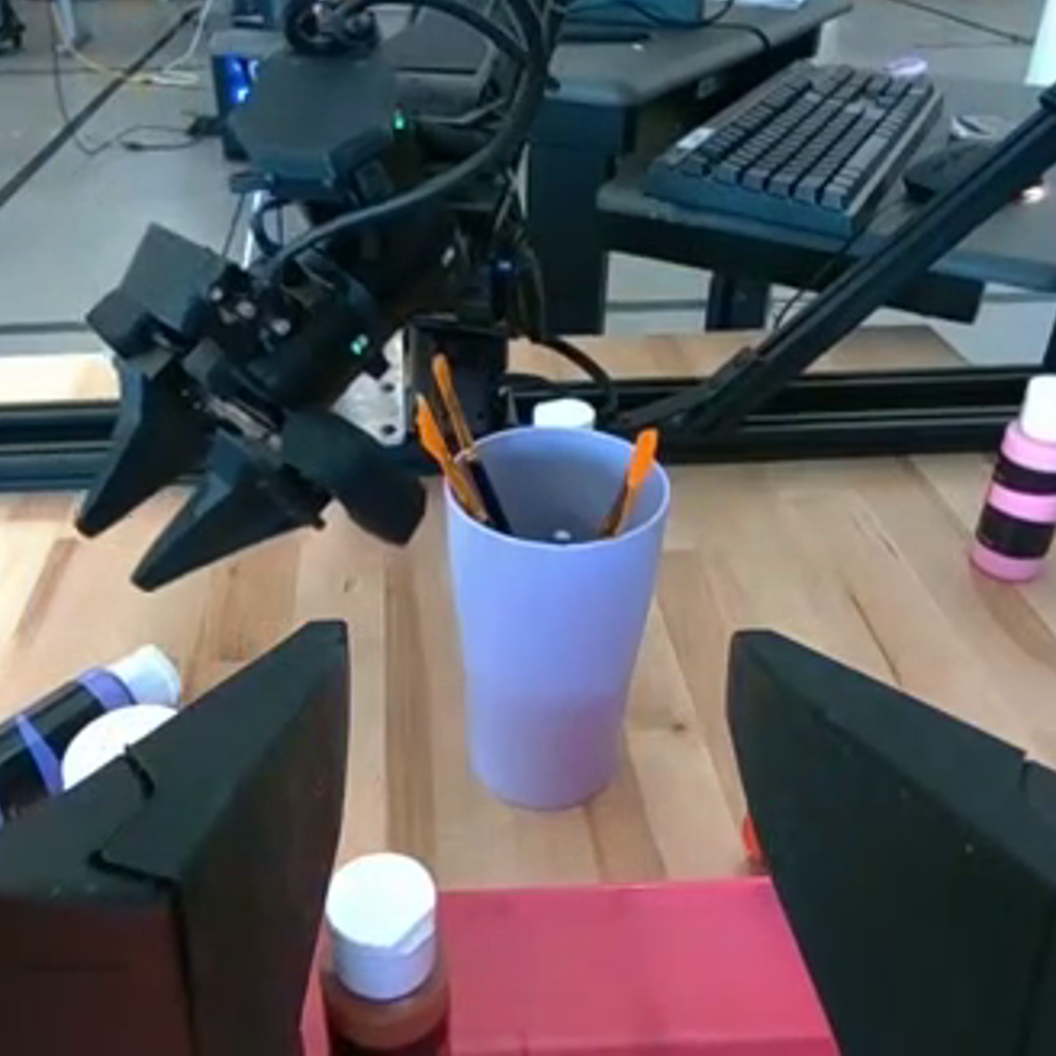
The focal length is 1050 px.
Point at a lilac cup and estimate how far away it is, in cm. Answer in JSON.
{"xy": [548, 594], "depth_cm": 33.8}
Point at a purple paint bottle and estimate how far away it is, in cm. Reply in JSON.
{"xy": [1041, 439], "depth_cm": 47.5}
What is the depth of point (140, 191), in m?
3.718
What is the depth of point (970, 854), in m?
0.066
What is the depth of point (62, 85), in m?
4.849
